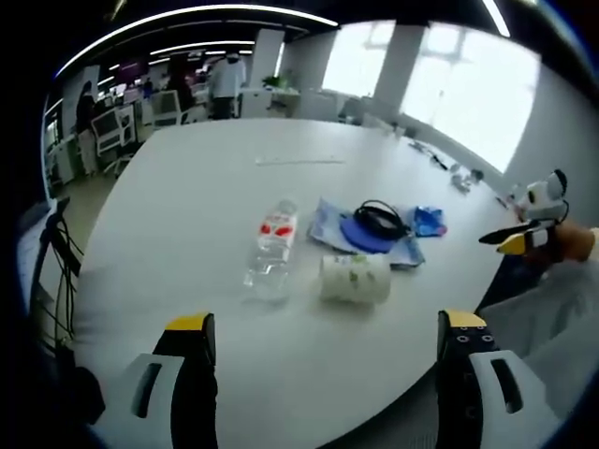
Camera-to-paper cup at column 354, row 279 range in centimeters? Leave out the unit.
22.8
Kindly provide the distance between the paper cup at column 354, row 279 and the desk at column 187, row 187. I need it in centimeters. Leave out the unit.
40.4
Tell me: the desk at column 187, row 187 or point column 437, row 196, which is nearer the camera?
desk at column 187, row 187
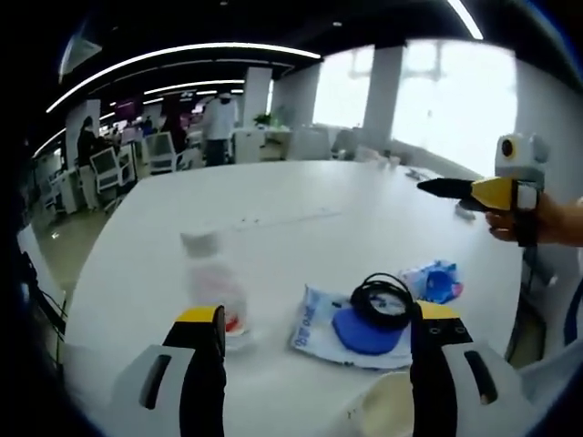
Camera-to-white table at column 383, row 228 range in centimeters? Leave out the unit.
51.3
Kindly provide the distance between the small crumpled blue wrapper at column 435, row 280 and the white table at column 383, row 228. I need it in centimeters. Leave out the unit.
22.6
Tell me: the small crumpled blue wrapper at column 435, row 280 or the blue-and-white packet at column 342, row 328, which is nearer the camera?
blue-and-white packet
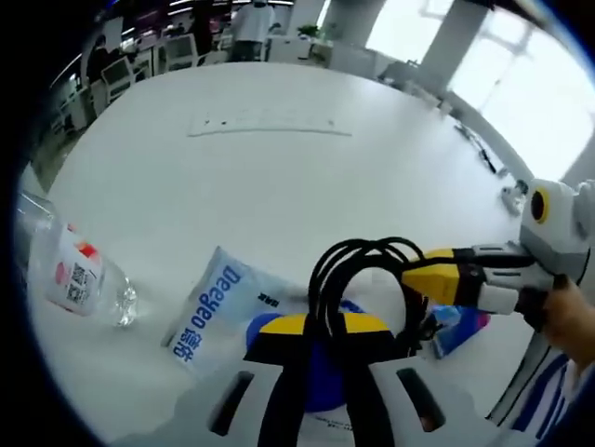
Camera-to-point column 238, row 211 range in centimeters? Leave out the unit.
19.8
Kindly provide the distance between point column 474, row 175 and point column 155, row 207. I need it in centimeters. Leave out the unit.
77.2
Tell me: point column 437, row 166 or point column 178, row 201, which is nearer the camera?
point column 178, row 201
